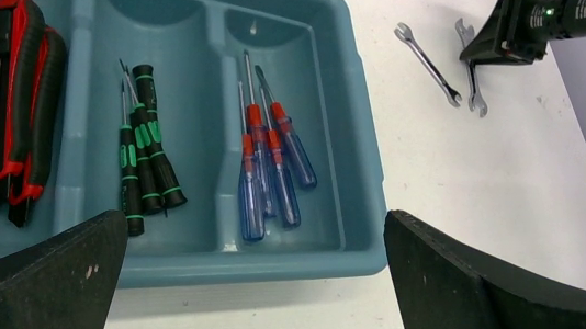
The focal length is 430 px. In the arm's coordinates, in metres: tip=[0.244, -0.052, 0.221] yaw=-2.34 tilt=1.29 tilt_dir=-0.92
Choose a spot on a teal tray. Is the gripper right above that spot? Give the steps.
Teal tray: at (364, 155)
Where the gripper would land: (159, 273)
Gap right in the picture ≈ 0.177 m
Gap up in the picture ≈ 0.117 m
Picture right, in the arm's axes = (cos(yaw), sin(yaw)) = (cos(-2.34), sin(-2.34)) = (-0.696, -0.718)
Picture up, in the arm's axes = (-sin(yaw), cos(yaw)) = (0.718, -0.696)
Move = gap right × picture right + gap up × picture up = 0.177 × (-0.696, -0.718) + 0.117 × (0.718, -0.696) = (-0.039, -0.209) m
Target = tip + move = (0.244, -0.052) + (-0.039, -0.209) = (0.205, -0.261) m
Distance to move = √((-0.039)² + (-0.209)²) = 0.213 m
Lined up (within 0.02 m)? 0.213 ≥ 0.02, so no
